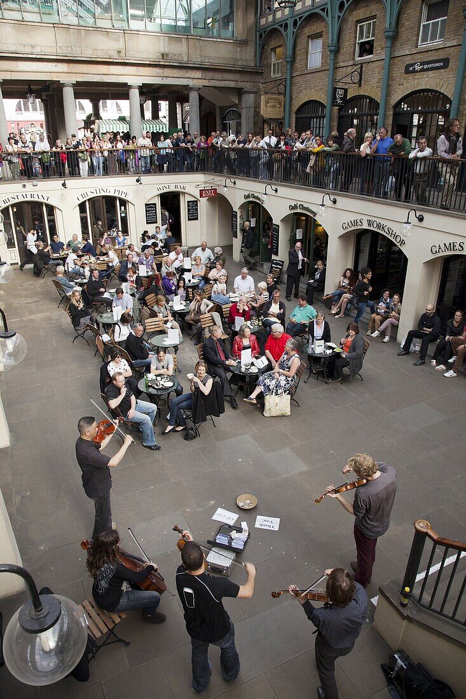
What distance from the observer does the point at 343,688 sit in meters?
4.53

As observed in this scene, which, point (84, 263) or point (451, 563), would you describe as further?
point (84, 263)

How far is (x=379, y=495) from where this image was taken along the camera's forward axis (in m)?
4.86

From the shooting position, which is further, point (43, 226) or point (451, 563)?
point (43, 226)

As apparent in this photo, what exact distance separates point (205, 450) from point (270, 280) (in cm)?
604

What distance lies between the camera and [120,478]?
24.3 ft

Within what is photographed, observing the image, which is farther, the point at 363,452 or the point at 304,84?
the point at 304,84

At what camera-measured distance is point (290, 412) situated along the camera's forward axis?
360 inches

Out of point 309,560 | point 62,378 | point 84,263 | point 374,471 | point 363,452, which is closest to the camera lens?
point 374,471

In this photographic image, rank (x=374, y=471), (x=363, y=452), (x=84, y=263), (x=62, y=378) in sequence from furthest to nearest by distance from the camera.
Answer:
(x=84, y=263)
(x=62, y=378)
(x=363, y=452)
(x=374, y=471)

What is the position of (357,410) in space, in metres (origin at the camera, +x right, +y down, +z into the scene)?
(2.32, 1.14, 9.20)

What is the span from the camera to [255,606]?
5.37 m

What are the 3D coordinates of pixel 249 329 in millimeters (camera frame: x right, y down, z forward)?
(313, -379, 9375)

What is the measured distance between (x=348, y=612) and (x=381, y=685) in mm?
1400

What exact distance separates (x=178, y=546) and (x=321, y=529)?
2.59 m

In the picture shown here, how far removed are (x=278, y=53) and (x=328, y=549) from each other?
2123cm

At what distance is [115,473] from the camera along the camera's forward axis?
755 centimetres

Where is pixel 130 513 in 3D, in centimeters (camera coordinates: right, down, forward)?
(-138, 222, 669)

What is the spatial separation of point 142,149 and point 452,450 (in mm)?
17320

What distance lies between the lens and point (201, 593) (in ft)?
12.5

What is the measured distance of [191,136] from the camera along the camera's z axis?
71.3ft

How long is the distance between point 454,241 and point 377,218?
2.46 metres

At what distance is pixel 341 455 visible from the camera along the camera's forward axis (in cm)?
789
